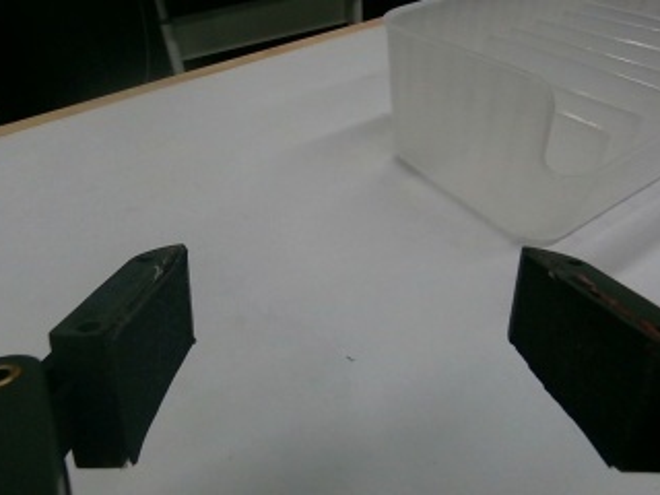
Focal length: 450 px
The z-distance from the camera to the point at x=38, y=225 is 11.3 inches.
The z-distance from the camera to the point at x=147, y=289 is 3.1 inches.
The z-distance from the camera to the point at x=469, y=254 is 9.9 inches.
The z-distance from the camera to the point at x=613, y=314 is 2.9 inches.
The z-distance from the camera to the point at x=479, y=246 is 10.0 inches.
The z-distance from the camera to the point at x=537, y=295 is 3.7 inches.
